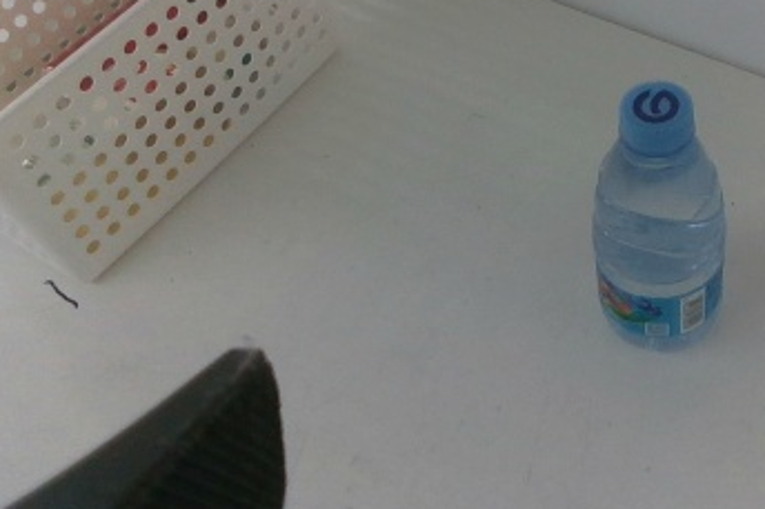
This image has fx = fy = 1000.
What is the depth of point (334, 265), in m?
0.578
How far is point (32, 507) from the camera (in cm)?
8.1
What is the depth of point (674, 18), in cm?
67.3
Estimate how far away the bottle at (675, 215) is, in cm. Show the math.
Real size ≈ 5.9 cm
Opposite edges: (594, 215), (723, 215)
Apparent size = 723 - 594 = 129 px
Distance from the camera = focal length × real size / apparent size = 1000 × 5.9 / 129 = 45.7 cm
